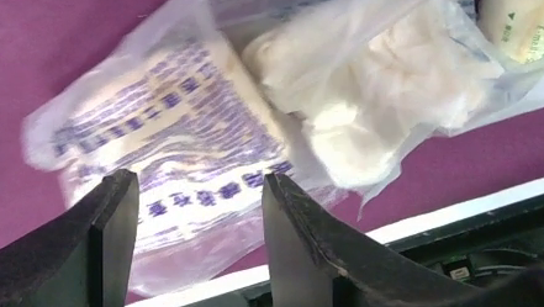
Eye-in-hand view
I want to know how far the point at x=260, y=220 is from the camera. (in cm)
around 19.8 cm
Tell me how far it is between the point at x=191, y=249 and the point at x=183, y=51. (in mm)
around 88 mm
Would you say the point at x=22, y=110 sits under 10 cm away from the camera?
nope
